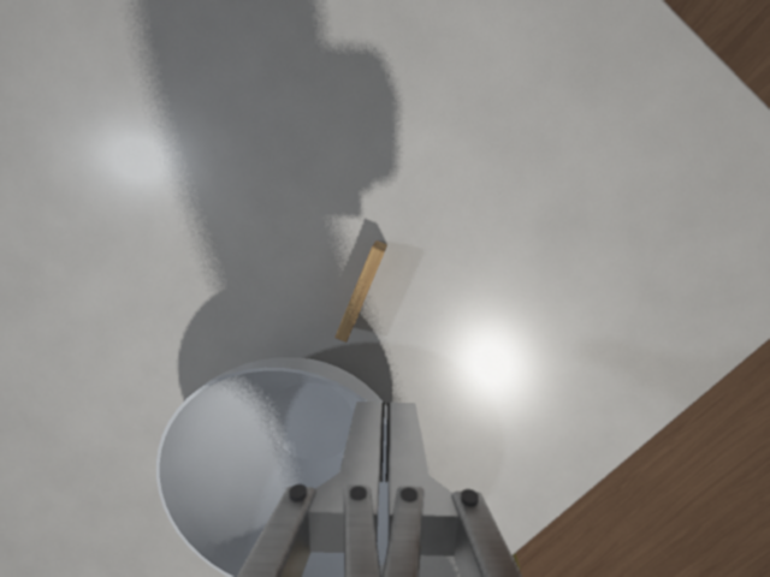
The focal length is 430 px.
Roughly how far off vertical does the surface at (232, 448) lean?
40 degrees

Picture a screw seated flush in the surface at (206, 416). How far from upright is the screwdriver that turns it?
61 degrees

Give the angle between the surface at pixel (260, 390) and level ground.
45 degrees

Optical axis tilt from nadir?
14 degrees

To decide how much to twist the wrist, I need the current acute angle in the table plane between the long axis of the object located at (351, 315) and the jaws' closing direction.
69 degrees

